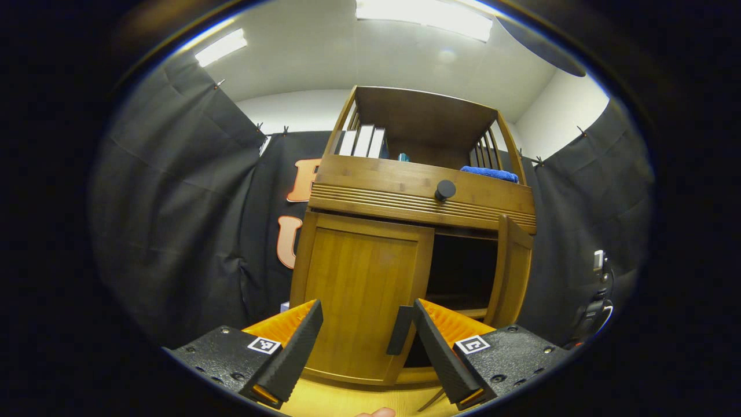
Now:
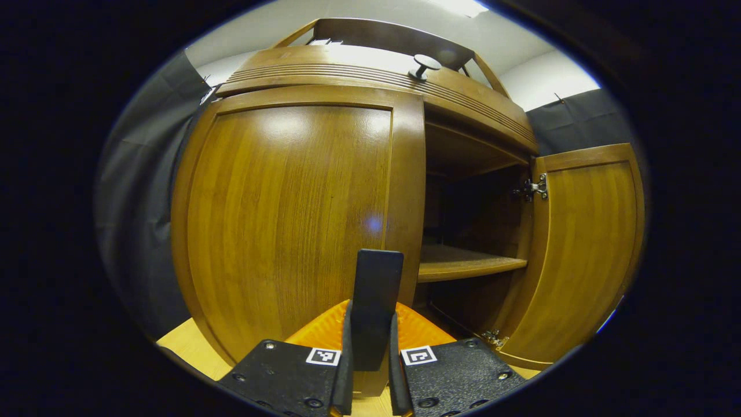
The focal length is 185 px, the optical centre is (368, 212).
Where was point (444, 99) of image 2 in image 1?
[457, 215]
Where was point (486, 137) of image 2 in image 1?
[485, 233]
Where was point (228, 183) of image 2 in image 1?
[336, 271]
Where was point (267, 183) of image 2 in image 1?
[358, 274]
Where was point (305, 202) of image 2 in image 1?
[377, 283]
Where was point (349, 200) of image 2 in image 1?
[397, 283]
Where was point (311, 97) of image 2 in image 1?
[378, 226]
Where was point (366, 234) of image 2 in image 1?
[403, 298]
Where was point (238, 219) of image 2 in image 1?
[342, 288]
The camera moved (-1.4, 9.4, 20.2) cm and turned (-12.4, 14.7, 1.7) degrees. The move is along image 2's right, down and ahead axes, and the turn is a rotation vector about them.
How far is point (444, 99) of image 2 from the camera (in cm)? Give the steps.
Same point in image 1: (457, 215)
Lens distortion: too large to triangulate
Depth by eye ~ 19.2 cm
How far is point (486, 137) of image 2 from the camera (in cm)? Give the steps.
Same point in image 1: (485, 233)
Lens distortion: too large to triangulate
Depth by eye ~ 22.0 cm
